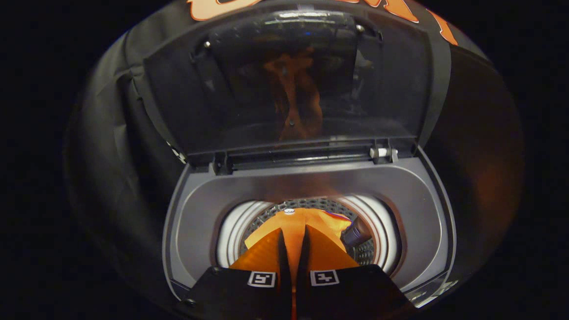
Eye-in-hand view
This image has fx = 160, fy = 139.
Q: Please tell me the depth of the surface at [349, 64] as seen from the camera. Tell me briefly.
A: Close to 14.7 cm.
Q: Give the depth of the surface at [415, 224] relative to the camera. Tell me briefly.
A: Depth: 17.7 cm.
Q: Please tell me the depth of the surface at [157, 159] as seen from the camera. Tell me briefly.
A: Close to 53.0 cm.
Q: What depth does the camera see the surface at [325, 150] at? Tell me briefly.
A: Estimated at 25.1 cm.
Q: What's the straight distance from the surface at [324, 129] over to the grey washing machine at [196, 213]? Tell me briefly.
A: Roughly 27.2 cm in a straight line.
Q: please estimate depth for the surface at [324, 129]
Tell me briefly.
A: About 22.7 cm.
